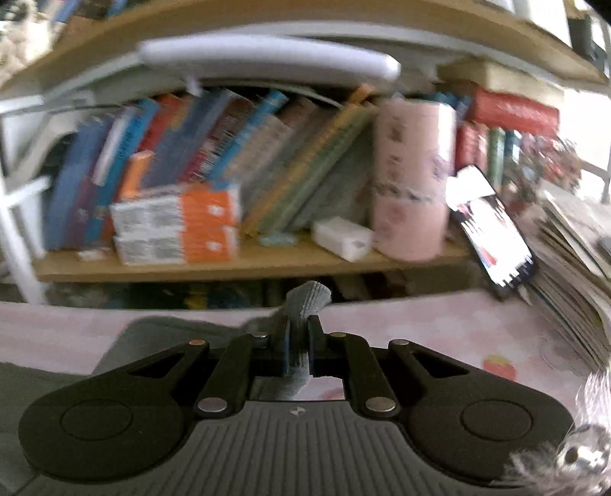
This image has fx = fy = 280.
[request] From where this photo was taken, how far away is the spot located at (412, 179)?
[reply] Depth: 24.3 cm.
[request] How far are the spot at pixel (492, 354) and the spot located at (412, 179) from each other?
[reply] Close to 18.2 cm.
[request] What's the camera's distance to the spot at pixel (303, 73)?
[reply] I'd estimate 22.0 cm.
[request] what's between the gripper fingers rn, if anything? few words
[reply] a bunched-up bit of grey fabric
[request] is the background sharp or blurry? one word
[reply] Blurry
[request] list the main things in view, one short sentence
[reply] There are books on a shelf, a pink cylinder, an orange and white package, a small white box, a phone, a stack of papers, grey cloth and a black gripper.
